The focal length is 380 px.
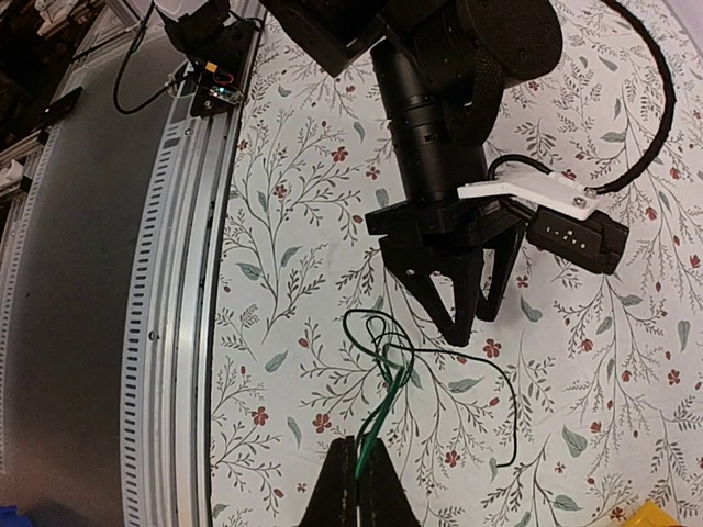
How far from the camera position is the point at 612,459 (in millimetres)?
255

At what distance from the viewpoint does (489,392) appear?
302mm

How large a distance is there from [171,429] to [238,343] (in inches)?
5.15

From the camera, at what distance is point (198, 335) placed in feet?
1.227

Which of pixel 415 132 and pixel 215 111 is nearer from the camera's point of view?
pixel 415 132

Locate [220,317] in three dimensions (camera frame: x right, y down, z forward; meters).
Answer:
(-0.139, 0.059, 0.375)

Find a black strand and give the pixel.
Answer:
[514,410]

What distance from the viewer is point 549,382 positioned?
0.959ft

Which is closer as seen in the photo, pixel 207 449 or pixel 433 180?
pixel 433 180

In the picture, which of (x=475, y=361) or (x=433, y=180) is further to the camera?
(x=475, y=361)

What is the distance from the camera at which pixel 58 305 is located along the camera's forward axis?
0.434 meters

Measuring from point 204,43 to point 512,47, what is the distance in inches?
17.32

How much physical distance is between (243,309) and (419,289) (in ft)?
0.675

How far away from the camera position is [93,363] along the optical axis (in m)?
0.392

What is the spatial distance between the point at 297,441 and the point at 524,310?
0.243 m

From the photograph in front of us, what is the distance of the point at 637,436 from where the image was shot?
0.255m

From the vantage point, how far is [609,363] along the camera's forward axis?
0.928ft

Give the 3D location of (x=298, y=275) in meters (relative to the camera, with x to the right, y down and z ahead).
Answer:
(-0.054, 0.013, 0.370)
